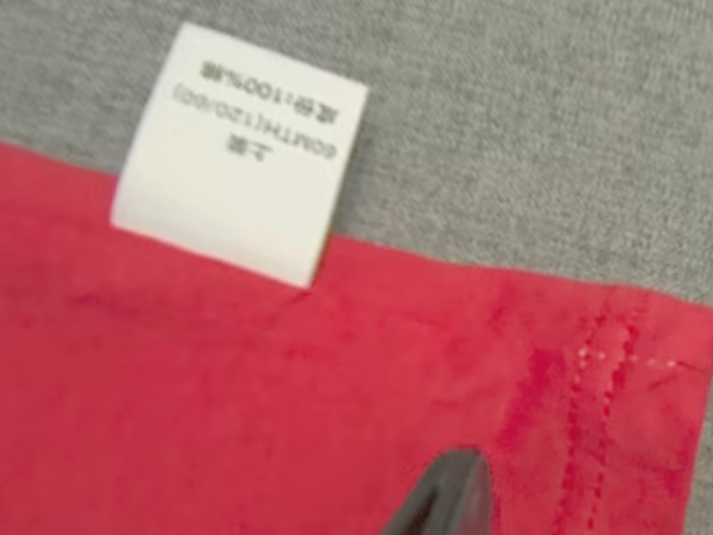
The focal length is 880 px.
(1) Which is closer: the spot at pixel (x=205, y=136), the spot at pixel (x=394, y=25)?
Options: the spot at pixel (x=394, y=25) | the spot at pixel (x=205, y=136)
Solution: the spot at pixel (x=205, y=136)
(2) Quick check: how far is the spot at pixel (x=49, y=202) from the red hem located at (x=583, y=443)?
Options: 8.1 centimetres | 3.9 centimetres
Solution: 8.1 centimetres
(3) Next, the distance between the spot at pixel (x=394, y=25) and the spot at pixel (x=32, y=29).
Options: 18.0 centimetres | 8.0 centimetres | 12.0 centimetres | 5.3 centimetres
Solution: 5.3 centimetres
